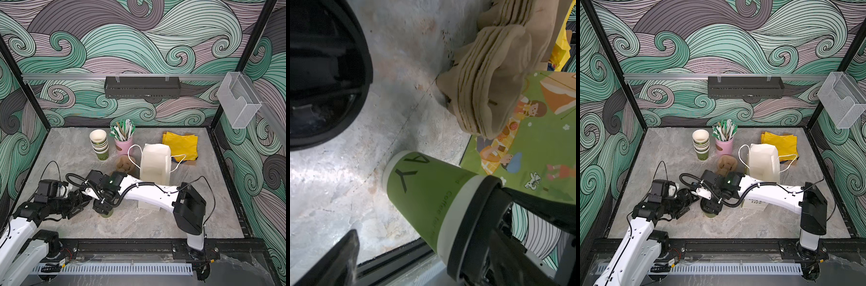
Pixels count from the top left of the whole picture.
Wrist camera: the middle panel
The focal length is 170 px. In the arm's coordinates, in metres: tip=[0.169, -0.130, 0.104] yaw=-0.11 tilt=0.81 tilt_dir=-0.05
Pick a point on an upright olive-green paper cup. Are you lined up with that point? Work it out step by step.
Upright olive-green paper cup: at (422, 195)
Going straight down, the gripper lands at: (346, 167)
Gap right in the image ≈ 0.039 m
Gap up in the image ≈ -0.019 m
Image right, in the arm's axes = (cos(yaw), sin(yaw)) = (cos(-0.11), sin(-0.11)) = (0.994, -0.110)
Image up, in the arm's axes = (-sin(yaw), cos(yaw)) = (0.110, 0.994)
Move = gap right × image right + gap up × image up = 0.039 × (0.994, -0.110) + (-0.019) × (0.110, 0.994) = (0.037, -0.023) m
Target = tip + move = (0.169, -0.130) + (0.037, -0.023) = (0.206, -0.153) m
Length of the move = √(0.037² + (-0.023)²) = 0.044 m
Lined up (within 0.02 m)? 0.044 ≥ 0.02, so no
